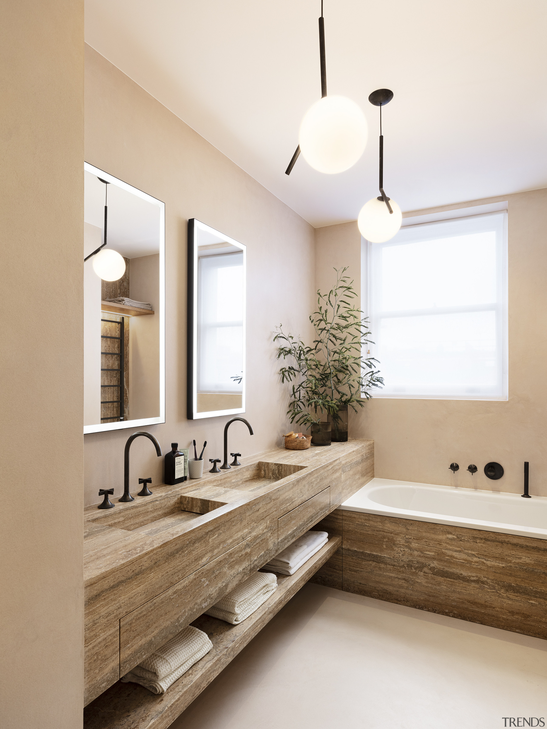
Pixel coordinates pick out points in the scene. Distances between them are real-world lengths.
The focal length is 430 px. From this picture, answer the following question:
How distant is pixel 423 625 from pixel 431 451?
1341 millimetres

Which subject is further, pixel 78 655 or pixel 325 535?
pixel 325 535

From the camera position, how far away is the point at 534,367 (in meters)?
3.09

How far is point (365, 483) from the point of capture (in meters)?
3.40

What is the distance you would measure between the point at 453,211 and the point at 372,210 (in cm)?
185

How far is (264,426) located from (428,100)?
6.93 feet

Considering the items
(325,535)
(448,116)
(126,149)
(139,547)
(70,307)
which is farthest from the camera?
(325,535)

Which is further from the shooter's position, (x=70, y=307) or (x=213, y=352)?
(x=213, y=352)

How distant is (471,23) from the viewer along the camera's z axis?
167cm

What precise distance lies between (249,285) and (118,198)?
1134 mm

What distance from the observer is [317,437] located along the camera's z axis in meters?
3.28

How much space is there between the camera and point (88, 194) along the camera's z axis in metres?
1.70

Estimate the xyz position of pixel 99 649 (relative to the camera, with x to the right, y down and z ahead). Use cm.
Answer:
(-43, 71, 106)

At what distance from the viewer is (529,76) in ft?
6.41

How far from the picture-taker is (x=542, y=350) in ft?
10.1

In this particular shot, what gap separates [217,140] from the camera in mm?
2426

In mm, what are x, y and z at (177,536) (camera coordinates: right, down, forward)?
(-298, 534, 1327)

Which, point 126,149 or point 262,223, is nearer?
point 126,149

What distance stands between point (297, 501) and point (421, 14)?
7.01 ft

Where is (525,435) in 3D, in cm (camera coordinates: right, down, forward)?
(183, 52, 311)

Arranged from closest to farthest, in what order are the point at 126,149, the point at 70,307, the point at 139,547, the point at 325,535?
the point at 70,307 → the point at 139,547 → the point at 126,149 → the point at 325,535

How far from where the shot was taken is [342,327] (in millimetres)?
3598

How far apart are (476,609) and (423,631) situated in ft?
1.15
